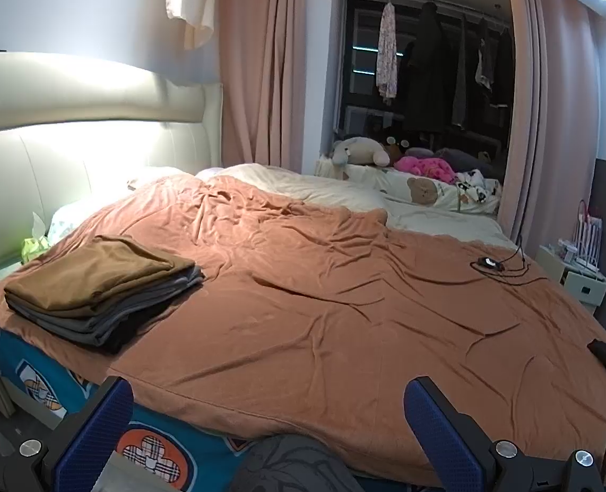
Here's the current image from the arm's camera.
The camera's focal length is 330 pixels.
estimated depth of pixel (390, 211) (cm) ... 152.5
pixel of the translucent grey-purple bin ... No translucent grey-purple bin visible.
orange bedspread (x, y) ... (343, 307)
